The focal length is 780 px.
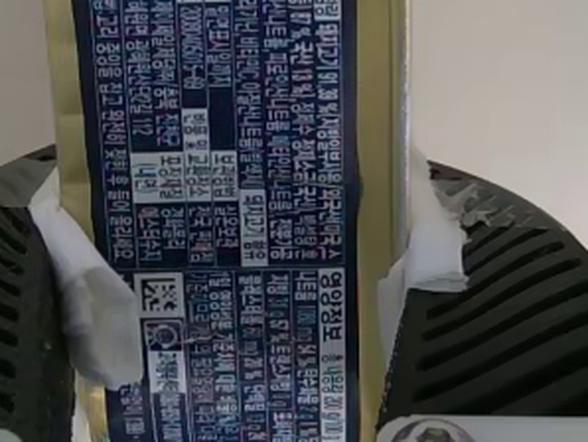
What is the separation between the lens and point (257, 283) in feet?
0.354

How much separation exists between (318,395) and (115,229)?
0.127 ft

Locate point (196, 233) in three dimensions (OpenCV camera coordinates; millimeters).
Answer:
(-13, 2, 105)

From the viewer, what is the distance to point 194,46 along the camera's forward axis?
0.098 meters

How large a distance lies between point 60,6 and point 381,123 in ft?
0.144

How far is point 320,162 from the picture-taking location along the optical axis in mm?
102

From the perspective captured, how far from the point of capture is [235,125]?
0.101 meters

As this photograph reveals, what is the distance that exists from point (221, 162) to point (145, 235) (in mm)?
15

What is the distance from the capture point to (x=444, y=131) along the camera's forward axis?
0.217 m

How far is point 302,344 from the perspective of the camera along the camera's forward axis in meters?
0.113

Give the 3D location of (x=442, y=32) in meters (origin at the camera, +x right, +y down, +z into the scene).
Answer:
(0.041, -0.052, 0.211)

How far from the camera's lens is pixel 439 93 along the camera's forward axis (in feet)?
0.701

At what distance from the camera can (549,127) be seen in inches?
8.91

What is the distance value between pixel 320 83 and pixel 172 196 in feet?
0.081

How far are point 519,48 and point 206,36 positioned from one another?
145mm

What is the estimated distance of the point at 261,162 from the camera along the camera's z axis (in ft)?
0.335

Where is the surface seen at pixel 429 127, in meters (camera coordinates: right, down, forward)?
(0.038, -0.026, 0.215)

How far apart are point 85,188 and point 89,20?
2.2 cm
